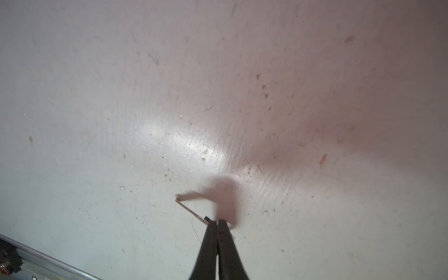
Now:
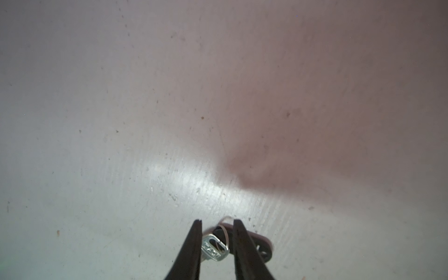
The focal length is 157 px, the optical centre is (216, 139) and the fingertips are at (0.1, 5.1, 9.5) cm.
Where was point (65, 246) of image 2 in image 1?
[43, 156]
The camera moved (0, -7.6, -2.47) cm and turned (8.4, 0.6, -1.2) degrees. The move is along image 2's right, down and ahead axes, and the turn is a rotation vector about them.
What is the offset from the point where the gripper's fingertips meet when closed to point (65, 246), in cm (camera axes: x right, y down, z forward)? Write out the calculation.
Same point in image 1: (43, 156)
Lens distortion: small, but non-square pixels can throw off triangulation
Depth ≈ 17.4 cm
Right of the camera ≈ -16.8 cm
Down from the camera ≈ 11.0 cm
Offset = (right, down, depth) - fingertips = (-16.8, 11.0, 17.4) - (0.1, 5.1, 9.5) = (-16.9, 5.9, 7.9) cm
Between the fingers? no
